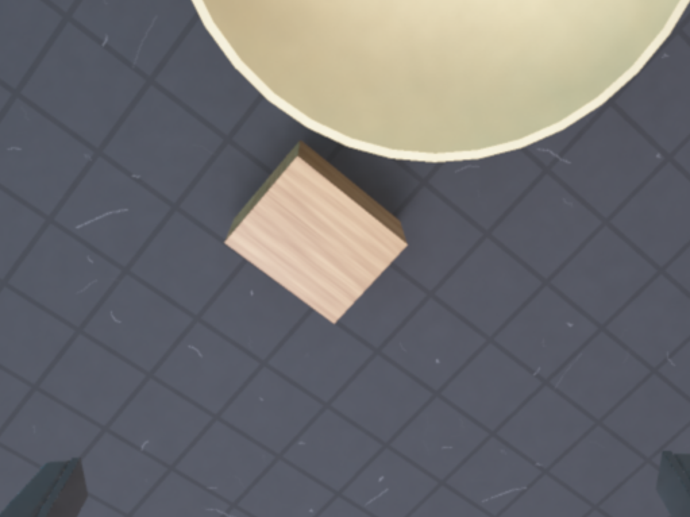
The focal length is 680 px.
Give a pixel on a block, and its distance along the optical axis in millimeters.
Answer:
(316, 232), 291 millimeters

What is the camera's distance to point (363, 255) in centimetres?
29.6

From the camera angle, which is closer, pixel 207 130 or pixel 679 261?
pixel 207 130

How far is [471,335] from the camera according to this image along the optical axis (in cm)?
34.7

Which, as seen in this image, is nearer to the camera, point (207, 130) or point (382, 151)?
point (382, 151)

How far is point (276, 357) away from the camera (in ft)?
1.145

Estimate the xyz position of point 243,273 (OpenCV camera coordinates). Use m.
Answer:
(-0.049, 0.007, 0.331)

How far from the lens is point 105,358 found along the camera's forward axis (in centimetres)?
34.7

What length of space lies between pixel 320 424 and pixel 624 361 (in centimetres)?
16.3

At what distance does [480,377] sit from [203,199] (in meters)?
0.168

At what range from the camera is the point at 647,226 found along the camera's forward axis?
32.7 centimetres

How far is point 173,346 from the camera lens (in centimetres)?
34.5

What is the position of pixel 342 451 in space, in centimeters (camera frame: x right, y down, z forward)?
(-0.1, 10.4, 37.2)

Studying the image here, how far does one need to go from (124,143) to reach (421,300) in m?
0.158

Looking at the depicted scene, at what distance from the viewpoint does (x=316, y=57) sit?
0.269m

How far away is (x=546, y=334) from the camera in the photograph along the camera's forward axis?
34.8 centimetres

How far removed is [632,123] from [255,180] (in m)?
0.175
